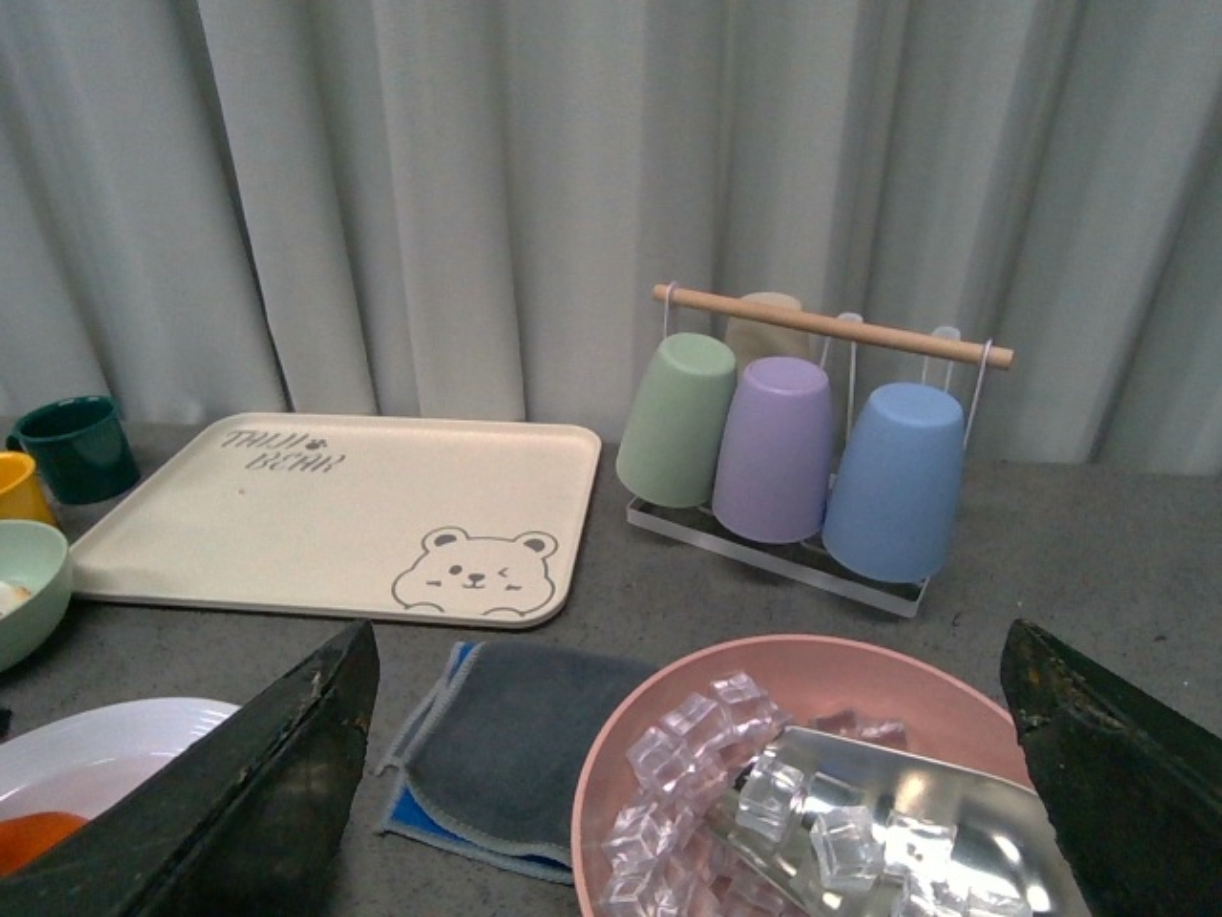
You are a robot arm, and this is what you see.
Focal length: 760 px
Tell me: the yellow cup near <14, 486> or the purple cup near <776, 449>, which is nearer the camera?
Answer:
Looks like the purple cup.
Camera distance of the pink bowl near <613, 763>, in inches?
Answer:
12.5 in or so.
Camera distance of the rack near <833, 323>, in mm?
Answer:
Depth: 522 mm.
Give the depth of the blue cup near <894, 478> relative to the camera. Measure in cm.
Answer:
Approximately 43.7 cm.
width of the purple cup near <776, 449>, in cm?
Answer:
It measures about 7.0 cm.
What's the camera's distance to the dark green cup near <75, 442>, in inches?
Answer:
Around 24.6 in.
